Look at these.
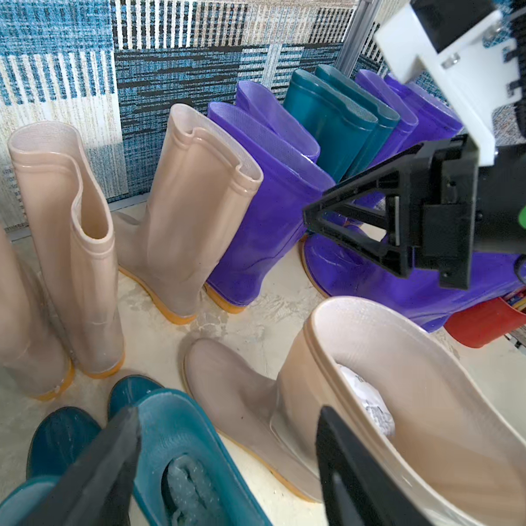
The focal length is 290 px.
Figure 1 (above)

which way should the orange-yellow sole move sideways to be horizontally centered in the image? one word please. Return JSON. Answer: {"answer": "right"}
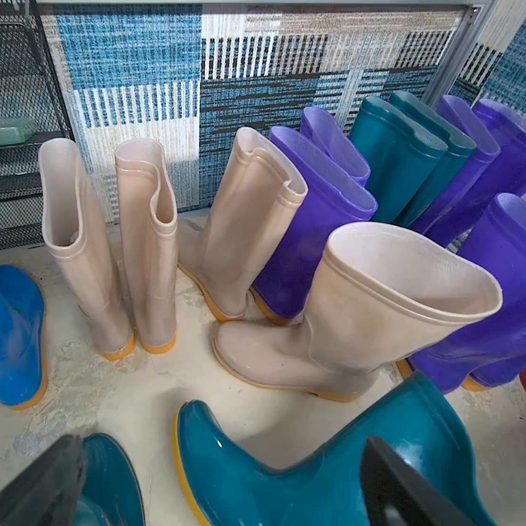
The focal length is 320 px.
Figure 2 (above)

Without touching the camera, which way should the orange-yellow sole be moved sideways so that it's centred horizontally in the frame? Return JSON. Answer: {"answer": "right"}
